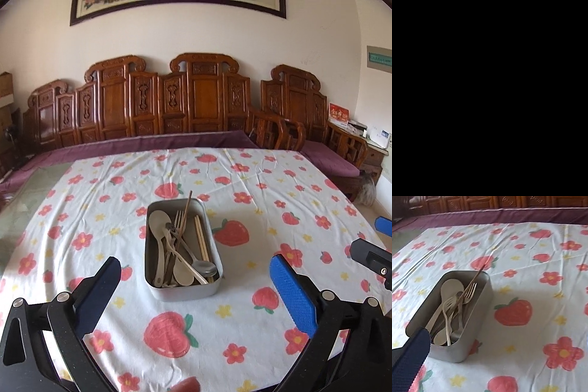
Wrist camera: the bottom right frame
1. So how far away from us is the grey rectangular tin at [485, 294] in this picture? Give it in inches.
around 15.9 inches
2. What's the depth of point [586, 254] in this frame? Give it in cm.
around 51.5 centimeters
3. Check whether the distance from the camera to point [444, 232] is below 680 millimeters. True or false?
false
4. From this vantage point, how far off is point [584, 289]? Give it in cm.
around 41.3 centimeters
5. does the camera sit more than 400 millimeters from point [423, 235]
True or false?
true
